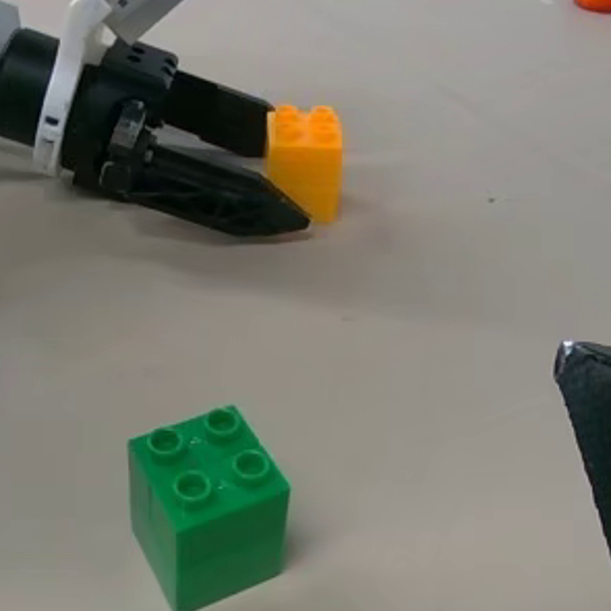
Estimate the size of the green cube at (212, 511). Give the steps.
Actual size ≈ 4.6 cm
Edge pixels: (175, 425), (245, 586)
Size in the image = √((245 - 175)² + (586 - 425)²) = 176 px
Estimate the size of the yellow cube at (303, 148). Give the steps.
Actual size ≈ 4.1 cm
Edge pixels: (303, 112), (303, 210)
Size in the image = 210 - 112 = 98 px
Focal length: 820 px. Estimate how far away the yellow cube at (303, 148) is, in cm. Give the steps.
Distance from the camera = focal length × actual size / size in the image = 820 × 4.1 / 98 = 34.3 cm
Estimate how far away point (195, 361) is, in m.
0.28
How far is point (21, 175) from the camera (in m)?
0.37
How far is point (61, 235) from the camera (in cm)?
33.8
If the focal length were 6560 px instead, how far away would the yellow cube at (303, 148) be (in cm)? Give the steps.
Distance from the camera = focal length × actual size / size in the image = 6560 × 4.1 / 98 = 274.4 cm
